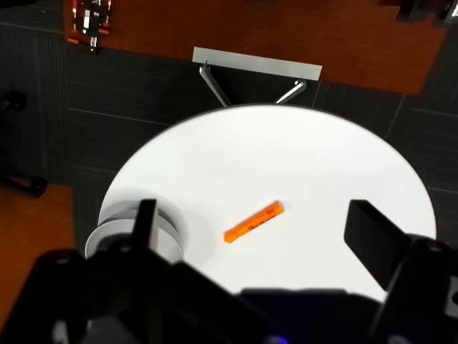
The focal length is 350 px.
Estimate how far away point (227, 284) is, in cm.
69.1
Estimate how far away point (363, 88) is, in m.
1.213
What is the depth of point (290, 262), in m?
0.642
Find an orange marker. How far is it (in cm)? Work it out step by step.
Pixel: (274, 209)
Edge pixels: (224, 239), (282, 205)
Apparent size = √((282 - 224)² + (239 - 205)²) = 67 px
Physical size ≈ 11.6 cm
Depth = focal length · physical size / apparent size = 350 · 11.6 / 67 = 60.6 cm
